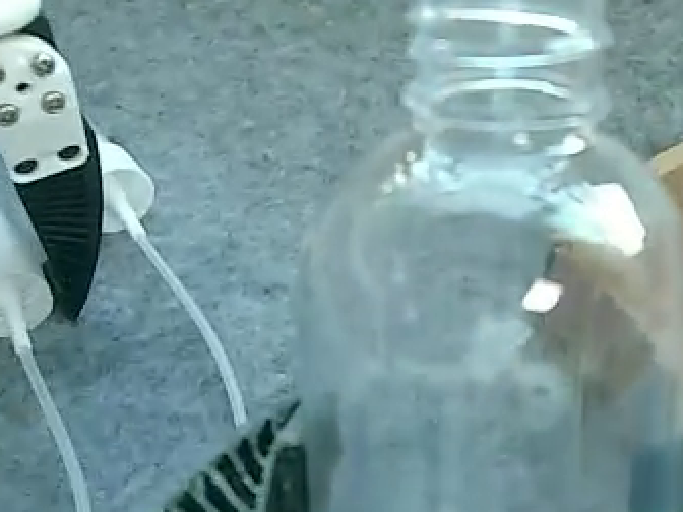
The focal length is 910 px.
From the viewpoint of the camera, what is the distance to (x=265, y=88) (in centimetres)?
32.8

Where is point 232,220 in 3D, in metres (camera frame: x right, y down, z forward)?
(-0.033, -0.011, 0.287)

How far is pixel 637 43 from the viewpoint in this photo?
0.33 metres

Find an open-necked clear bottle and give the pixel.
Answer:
(505,285)

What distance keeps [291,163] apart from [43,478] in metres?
0.12

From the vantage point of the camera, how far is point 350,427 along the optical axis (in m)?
0.11

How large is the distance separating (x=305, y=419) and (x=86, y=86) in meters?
0.25

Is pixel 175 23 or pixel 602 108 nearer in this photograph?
pixel 602 108

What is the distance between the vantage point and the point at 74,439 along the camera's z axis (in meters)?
0.24

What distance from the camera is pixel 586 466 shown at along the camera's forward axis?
0.339ft

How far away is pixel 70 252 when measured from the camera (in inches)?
10.02

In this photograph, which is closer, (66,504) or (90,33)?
(66,504)

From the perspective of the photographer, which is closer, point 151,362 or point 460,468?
point 460,468

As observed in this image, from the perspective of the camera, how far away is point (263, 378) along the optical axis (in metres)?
0.25

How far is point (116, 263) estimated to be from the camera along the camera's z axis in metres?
0.28

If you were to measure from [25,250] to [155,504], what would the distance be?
0.587 feet

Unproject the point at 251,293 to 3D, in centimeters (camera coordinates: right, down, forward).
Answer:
(-2.6, 1.1, 26.7)

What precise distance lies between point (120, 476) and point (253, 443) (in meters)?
0.13
